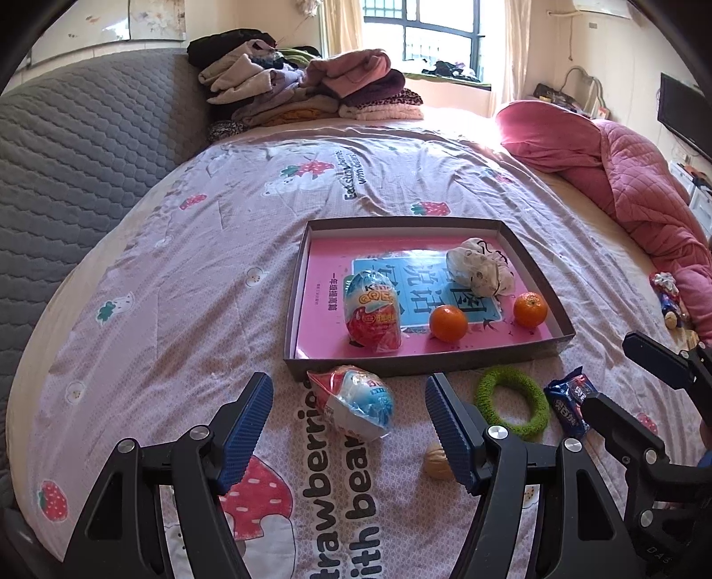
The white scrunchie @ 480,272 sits 26.7 cm from the camera.
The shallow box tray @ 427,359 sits 22.5 cm from the camera.
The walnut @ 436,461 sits 16.7 cm from the camera.
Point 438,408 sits 9.9 cm from the camera.
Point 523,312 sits 25.3 cm from the camera.
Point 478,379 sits 23.6 cm from the camera.
